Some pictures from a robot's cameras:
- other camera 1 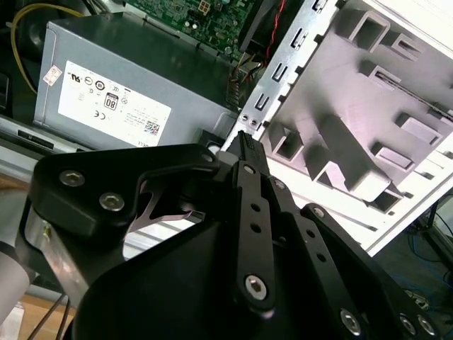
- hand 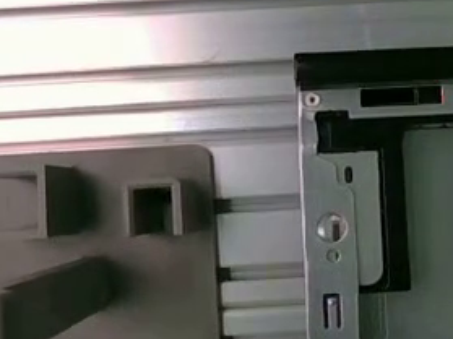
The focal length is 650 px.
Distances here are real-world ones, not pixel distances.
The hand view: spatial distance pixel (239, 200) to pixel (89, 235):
87 mm
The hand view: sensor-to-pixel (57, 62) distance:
397 mm
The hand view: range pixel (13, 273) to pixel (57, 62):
125 mm
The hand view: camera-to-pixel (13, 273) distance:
390 mm
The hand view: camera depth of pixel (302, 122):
209 mm
